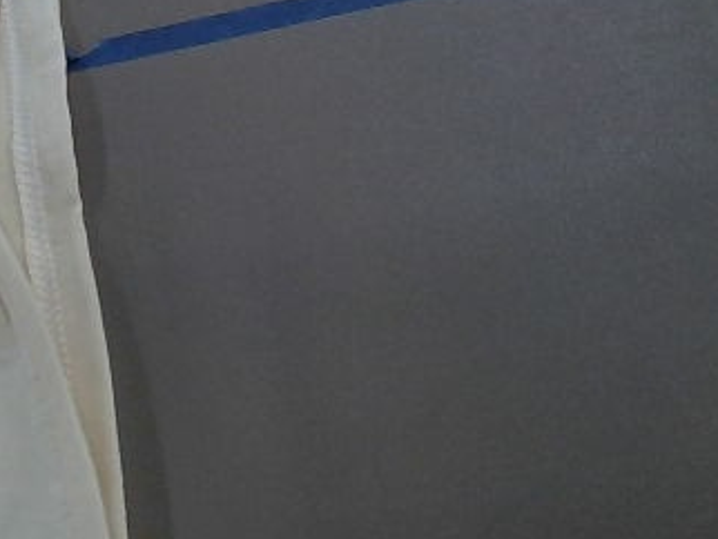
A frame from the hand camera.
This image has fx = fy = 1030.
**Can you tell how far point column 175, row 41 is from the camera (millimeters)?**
331mm.

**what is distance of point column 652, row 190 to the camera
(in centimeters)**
29.2cm.

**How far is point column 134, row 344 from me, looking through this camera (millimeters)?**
296mm.

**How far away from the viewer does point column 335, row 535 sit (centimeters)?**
26.9cm.

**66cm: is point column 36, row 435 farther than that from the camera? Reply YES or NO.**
NO.

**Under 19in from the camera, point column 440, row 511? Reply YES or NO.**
YES.

